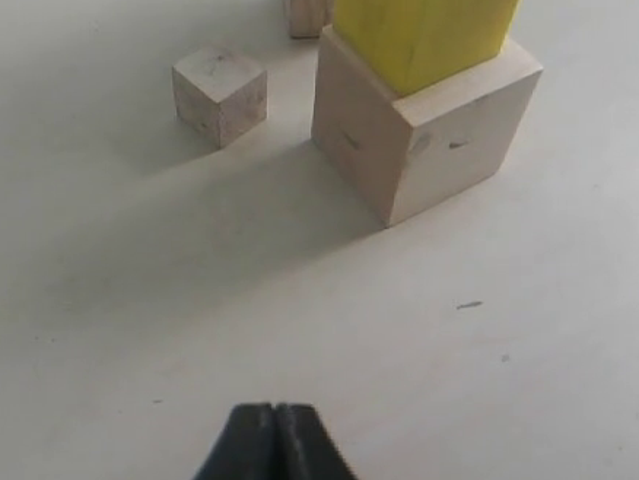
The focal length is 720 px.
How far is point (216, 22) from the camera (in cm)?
49.1
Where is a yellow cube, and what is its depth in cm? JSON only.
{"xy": [426, 13], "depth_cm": 30.3}
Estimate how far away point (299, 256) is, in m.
0.388
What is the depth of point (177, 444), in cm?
33.1
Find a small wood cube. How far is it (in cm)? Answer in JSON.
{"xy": [219, 86], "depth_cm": 40.3}
